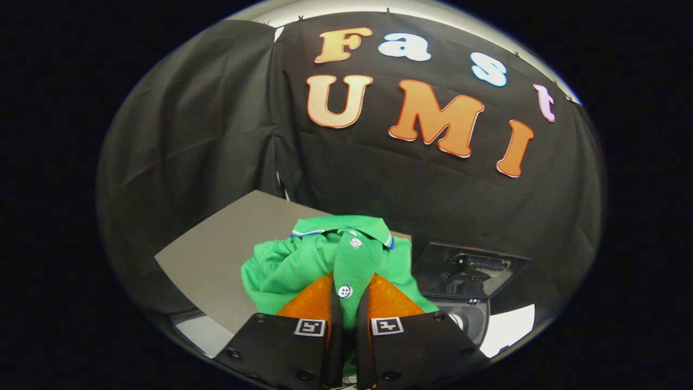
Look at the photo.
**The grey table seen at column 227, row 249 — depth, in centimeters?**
~29.0 centimetres

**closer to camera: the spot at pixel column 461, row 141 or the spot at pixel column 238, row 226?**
The spot at pixel column 238, row 226

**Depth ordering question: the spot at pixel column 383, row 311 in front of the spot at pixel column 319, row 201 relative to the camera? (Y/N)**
Y

